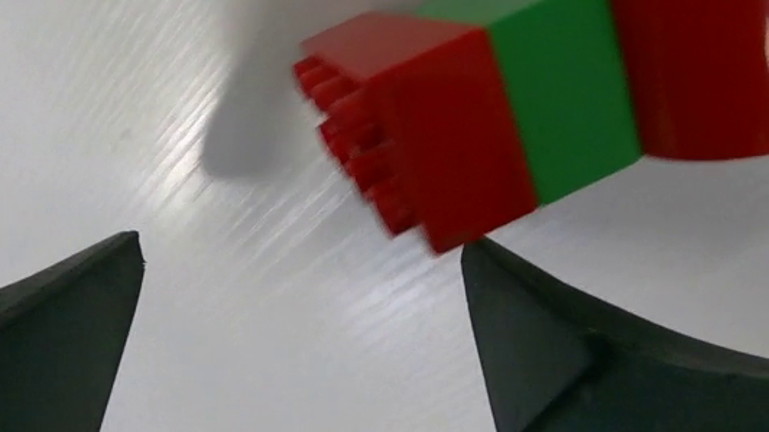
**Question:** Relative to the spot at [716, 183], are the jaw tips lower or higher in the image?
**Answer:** Lower

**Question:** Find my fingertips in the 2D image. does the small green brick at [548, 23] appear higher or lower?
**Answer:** Higher

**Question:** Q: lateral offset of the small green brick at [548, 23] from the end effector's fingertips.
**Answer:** Right by 0.039 m

